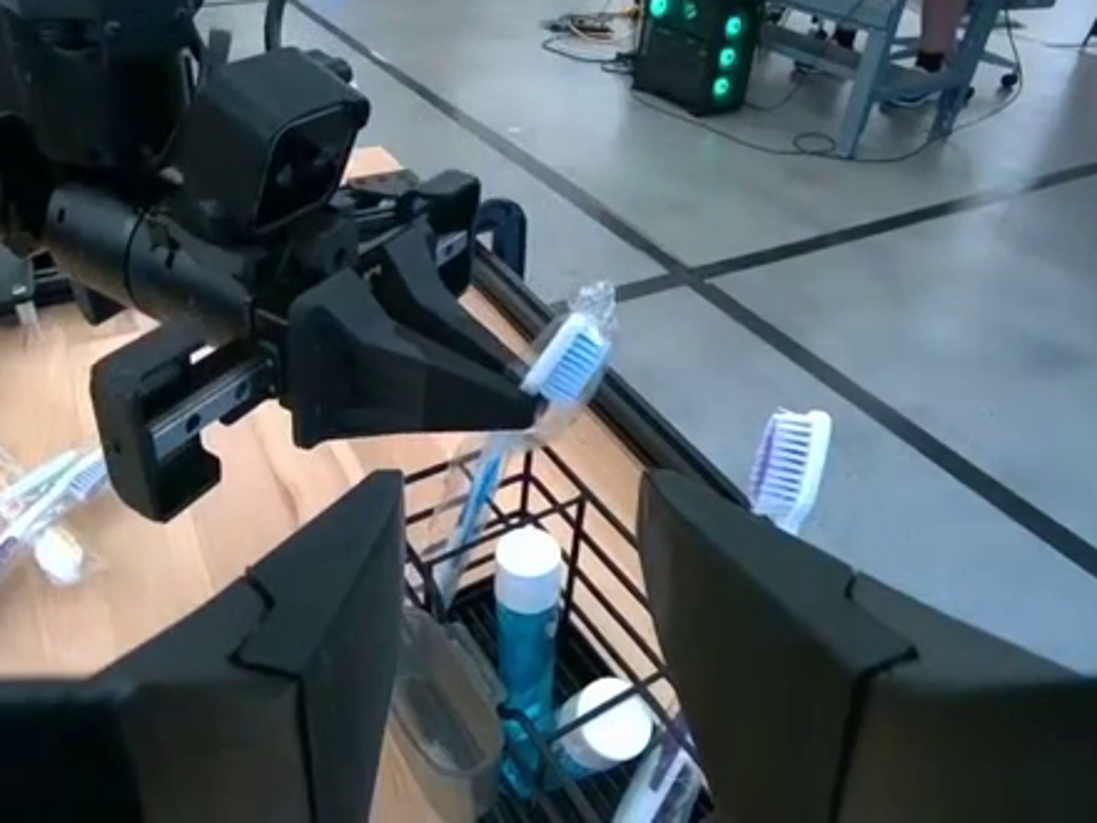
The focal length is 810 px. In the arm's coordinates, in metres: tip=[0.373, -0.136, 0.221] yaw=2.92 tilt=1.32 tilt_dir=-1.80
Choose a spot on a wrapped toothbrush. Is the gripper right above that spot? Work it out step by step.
Wrapped toothbrush: pixel (572, 362)
Spot straight below the gripper: below the image
Gap right in the image ≈ 0.024 m
Gap up in the image ≈ 0.117 m
Image right, in the arm's axes = (cos(yaw), sin(yaw)) = (cos(2.92), sin(2.92)) = (-0.976, 0.220)
Image up, in the arm's axes = (-sin(yaw), cos(yaw)) = (-0.220, -0.976)
Move = gap right × image right + gap up × image up = 0.024 × (-0.976, 0.220) + 0.117 × (-0.220, -0.976) = (-0.049, -0.109) m
Target = tip + move = (0.373, -0.136) + (-0.049, -0.109) = (0.324, -0.245) m
Length of the move = √((-0.049)² + (-0.109)²) = 0.120 m
Lined up (within 0.02 m)? 0.120 ≥ 0.02, so no
